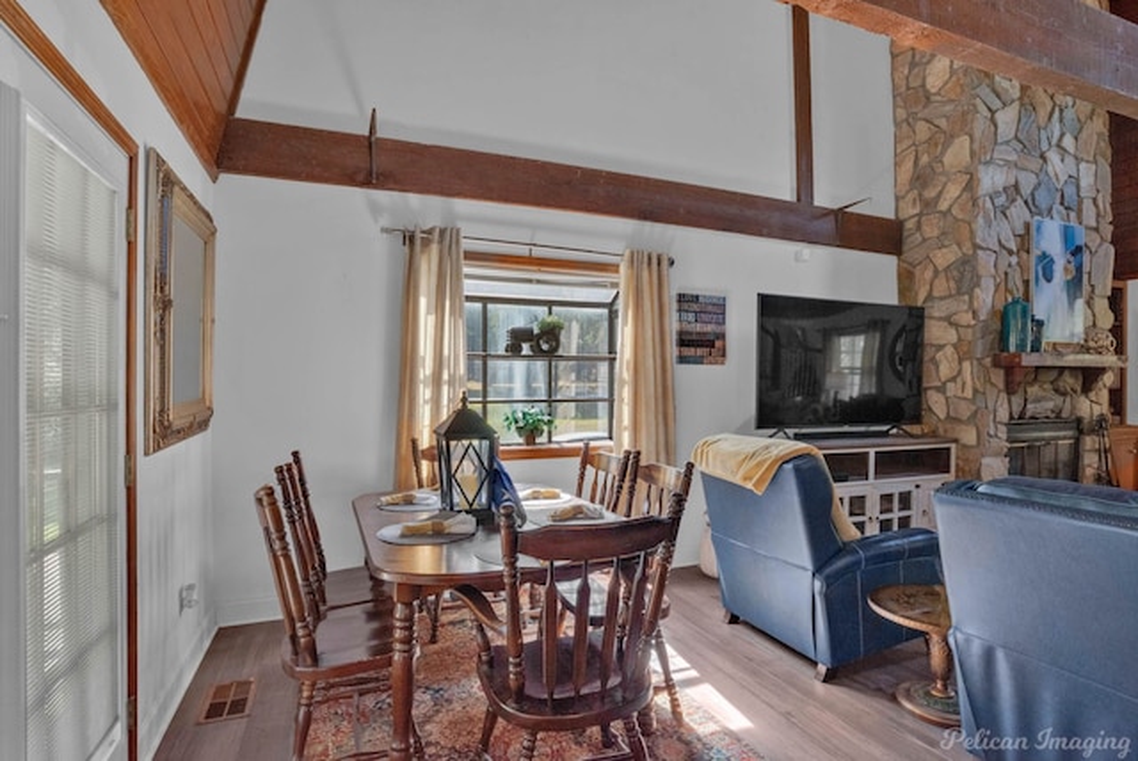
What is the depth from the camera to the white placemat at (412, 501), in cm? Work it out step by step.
Edge pixels: (377, 501), (440, 500)
True size across the line of sight ≈ 28.6 cm
Size in pixels = √((440 − 377)² + (501 − 500)²) = 63 px
Focal length ≈ 610 px
Depth = focal length × true size ÷ size in pixels = 610 × 28.6 ÷ 63 = 276.9 cm
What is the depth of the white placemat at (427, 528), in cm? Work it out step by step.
Edge pixels: (376, 535), (478, 526)
True size across the line of sight ≈ 36.2 cm
Size in pixels = √((478 − 376)² + (535 − 526)²) = 102 px
Depth = focal length × true size ÷ size in pixels = 610 × 36.2 ÷ 102 = 216.5 cm
